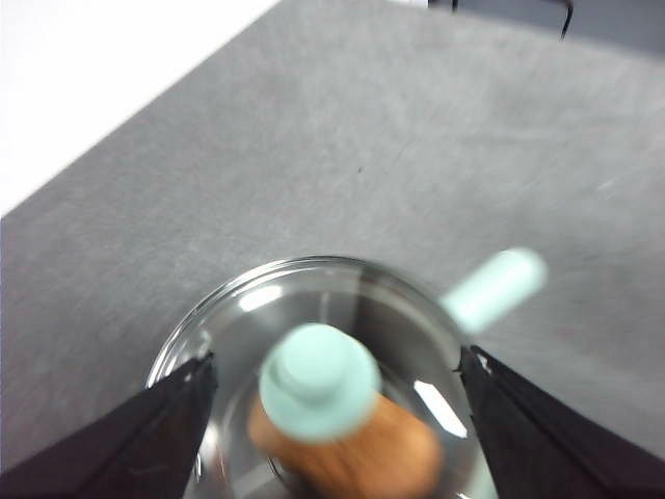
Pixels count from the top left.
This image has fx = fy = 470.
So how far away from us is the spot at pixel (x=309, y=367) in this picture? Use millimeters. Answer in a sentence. From the viewpoint of this photo, the spot at pixel (x=309, y=367) is 181 millimeters away.
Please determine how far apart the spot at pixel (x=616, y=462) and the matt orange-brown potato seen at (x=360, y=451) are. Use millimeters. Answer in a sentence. The actual distance between the spot at pixel (x=616, y=462) and the matt orange-brown potato seen at (x=360, y=451) is close to 151 millimeters.
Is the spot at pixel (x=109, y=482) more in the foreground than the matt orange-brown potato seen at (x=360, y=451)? Yep
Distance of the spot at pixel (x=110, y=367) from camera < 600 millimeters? Yep
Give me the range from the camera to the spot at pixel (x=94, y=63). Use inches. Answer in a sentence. The spot at pixel (x=94, y=63) has a depth from the camera of 19.8 inches.
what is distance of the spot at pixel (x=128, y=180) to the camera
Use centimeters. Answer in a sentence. Seen from the camera, the spot at pixel (x=128, y=180) lies at a depth of 50.4 centimeters.
